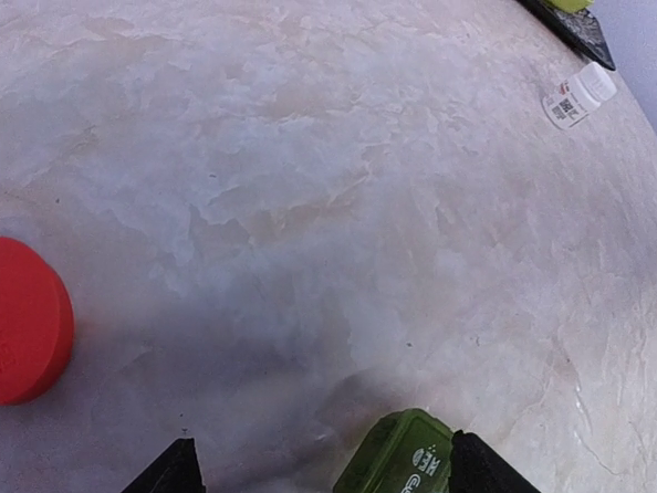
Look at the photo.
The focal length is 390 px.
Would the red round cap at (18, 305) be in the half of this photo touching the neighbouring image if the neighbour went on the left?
yes

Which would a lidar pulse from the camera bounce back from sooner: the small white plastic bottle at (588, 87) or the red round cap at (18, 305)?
the red round cap

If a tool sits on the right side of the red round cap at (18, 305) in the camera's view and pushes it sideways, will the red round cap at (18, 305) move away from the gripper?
yes

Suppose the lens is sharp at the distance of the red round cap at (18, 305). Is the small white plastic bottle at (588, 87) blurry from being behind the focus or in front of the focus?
behind the focus

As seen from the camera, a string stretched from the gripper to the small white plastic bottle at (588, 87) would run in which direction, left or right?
right

